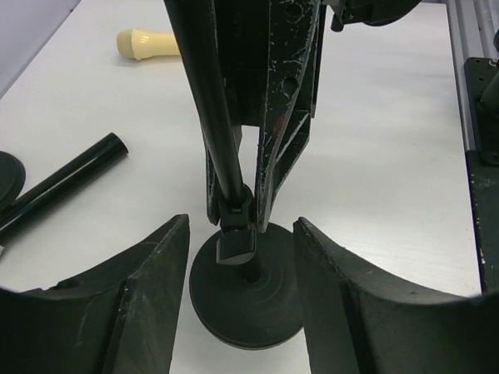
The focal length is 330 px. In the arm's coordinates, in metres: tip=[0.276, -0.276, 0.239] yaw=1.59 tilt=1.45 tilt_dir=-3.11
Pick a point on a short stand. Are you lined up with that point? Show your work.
Short stand: at (253, 316)
Spot straight below the gripper: (259, 303)
Offset right in the image ≈ -0.004 m
Offset up in the image ≈ -0.010 m
Image right, in the arm's axes = (cos(yaw), sin(yaw)) = (cos(1.59), sin(1.59)) = (-0.019, 1.000)
Image up, in the arm's axes = (-sin(yaw), cos(yaw)) = (-1.000, -0.019)
Move = offset right × image right + offset up × image up = -0.004 × (-0.019, 1.000) + (-0.010) × (-1.000, -0.019) = (0.010, -0.004) m
Goal = tip + move = (0.276, -0.276) + (0.010, -0.004) = (0.286, -0.280) m
Length of the move = √(0.010² + (-0.004)²) = 0.011 m
Lined up (within 0.02 m)? 0.011 < 0.02, so yes
